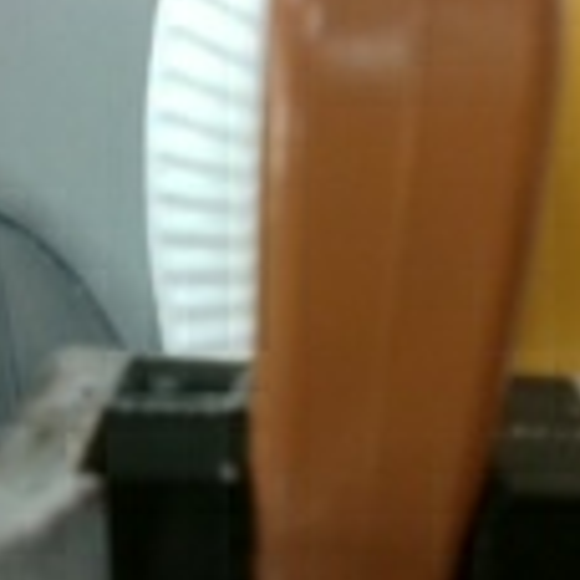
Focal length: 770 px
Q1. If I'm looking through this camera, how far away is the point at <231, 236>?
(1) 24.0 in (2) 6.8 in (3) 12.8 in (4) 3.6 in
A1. (2) 6.8 in

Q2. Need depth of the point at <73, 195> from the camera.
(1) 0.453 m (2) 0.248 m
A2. (2) 0.248 m

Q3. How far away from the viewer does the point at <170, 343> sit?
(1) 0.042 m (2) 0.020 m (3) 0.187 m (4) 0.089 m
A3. (3) 0.187 m

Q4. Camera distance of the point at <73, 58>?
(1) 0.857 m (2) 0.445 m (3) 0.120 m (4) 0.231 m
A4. (4) 0.231 m

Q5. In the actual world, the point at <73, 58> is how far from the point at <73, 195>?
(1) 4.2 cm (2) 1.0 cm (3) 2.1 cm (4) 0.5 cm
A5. (1) 4.2 cm

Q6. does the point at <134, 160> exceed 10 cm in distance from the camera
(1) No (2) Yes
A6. (2) Yes

